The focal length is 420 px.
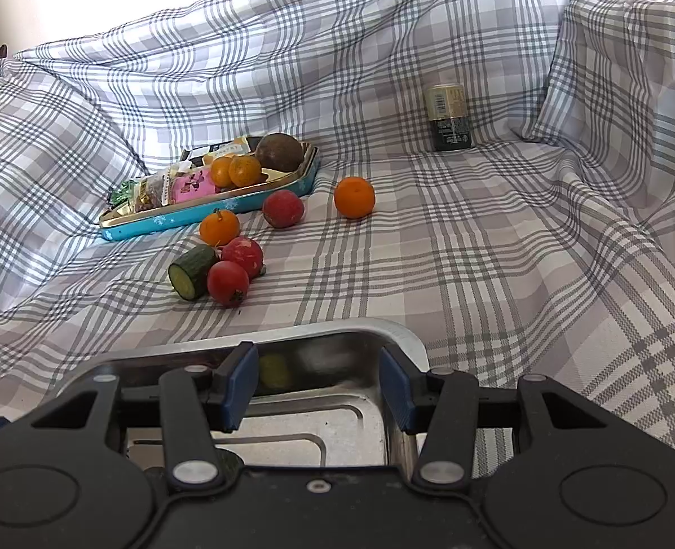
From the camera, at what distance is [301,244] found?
393mm

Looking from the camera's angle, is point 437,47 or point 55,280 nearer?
point 55,280

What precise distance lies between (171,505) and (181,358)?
22.8 centimetres

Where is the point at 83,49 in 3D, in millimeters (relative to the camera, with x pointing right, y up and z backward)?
(-452, 395, -570)

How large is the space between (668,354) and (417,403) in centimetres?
10.9

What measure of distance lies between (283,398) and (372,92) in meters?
0.496

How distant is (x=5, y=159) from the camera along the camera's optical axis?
1.504 ft

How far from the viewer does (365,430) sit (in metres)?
0.220

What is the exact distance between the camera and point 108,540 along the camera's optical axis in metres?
0.040

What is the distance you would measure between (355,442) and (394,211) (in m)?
0.257

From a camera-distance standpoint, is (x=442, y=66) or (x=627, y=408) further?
(x=442, y=66)

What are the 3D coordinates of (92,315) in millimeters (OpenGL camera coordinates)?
(-217, -39, -328)

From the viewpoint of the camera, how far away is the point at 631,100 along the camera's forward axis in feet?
1.007

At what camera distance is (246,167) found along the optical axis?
470 millimetres

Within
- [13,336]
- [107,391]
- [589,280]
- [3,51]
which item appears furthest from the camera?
[3,51]

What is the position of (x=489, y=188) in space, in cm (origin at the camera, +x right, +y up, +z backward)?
(16.3, 9.0, -42.2)

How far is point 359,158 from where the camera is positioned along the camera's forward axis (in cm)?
60.5

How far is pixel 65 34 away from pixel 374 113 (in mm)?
627

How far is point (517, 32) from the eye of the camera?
1.557 ft

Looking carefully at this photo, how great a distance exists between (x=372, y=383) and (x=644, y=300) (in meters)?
0.152

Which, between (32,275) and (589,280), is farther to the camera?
(32,275)

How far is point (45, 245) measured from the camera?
48.7 centimetres

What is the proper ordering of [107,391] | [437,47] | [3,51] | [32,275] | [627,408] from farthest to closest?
[3,51] > [437,47] > [32,275] > [627,408] > [107,391]
